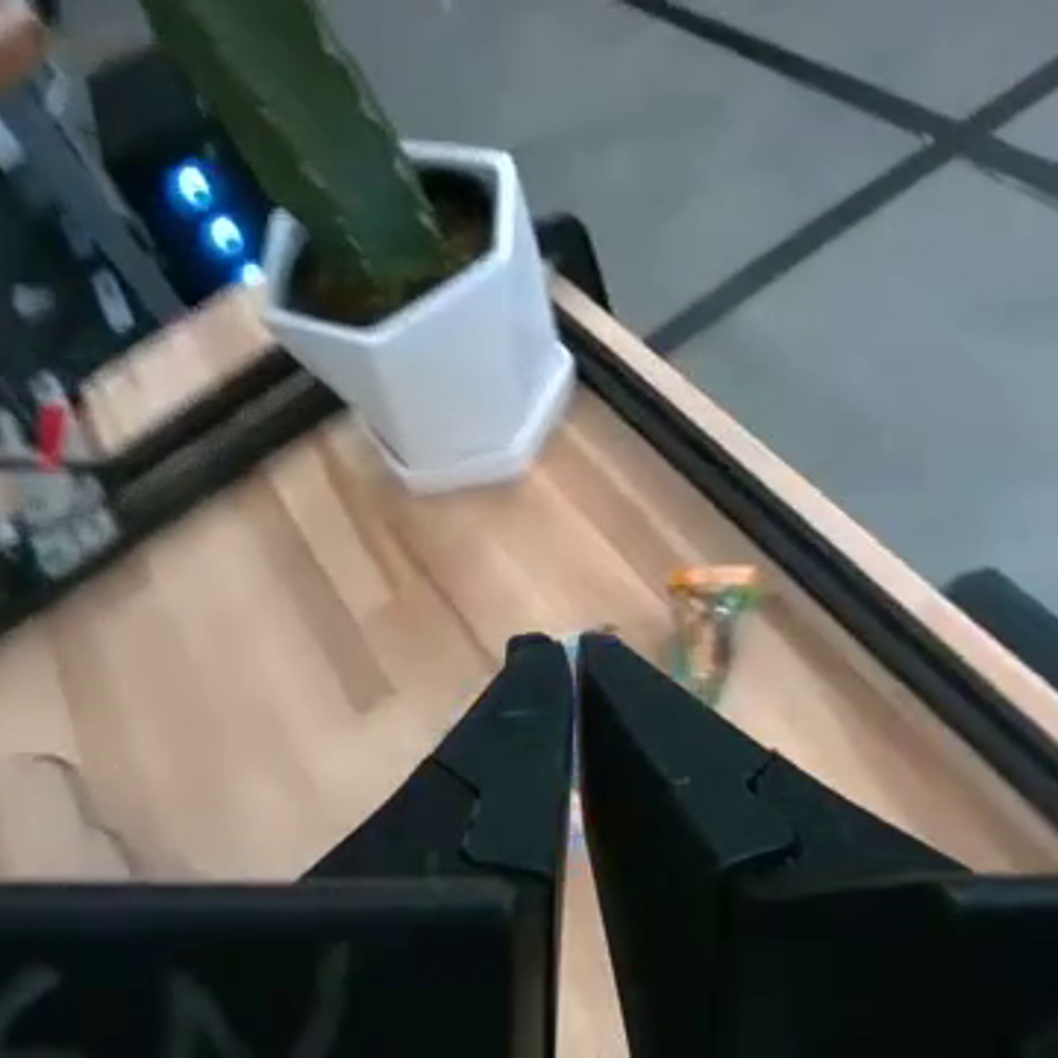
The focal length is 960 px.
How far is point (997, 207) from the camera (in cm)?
165.3
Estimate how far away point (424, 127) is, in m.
2.387
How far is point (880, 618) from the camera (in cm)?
41.0
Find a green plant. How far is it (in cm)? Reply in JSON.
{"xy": [263, 60], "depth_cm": 36.9}
